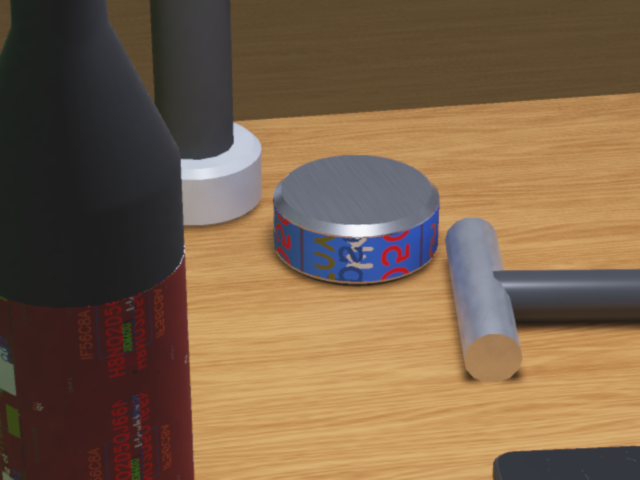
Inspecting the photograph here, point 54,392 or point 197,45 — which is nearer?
point 54,392

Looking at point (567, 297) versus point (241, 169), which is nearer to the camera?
point (567, 297)

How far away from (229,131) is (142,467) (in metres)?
0.343

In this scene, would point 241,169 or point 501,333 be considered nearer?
point 501,333

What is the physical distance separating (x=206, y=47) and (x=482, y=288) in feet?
0.636

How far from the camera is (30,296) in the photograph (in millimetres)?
619

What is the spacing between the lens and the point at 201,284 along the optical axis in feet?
3.035

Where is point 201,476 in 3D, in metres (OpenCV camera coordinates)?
(-0.051, 0.101, 0.786)

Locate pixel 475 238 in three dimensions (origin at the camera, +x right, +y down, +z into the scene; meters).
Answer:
(0.077, -0.001, 0.912)

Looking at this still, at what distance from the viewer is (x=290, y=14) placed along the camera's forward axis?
328.3 centimetres

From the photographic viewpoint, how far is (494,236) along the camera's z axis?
36.39 inches

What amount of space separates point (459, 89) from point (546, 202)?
2021 millimetres

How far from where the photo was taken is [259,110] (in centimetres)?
293.7

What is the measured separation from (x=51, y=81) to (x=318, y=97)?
239.1 cm

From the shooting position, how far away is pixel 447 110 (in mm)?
1102

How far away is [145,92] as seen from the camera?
62.3 centimetres

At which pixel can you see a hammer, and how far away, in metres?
(522, 298), 0.878 metres

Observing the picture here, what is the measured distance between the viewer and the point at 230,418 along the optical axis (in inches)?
32.42
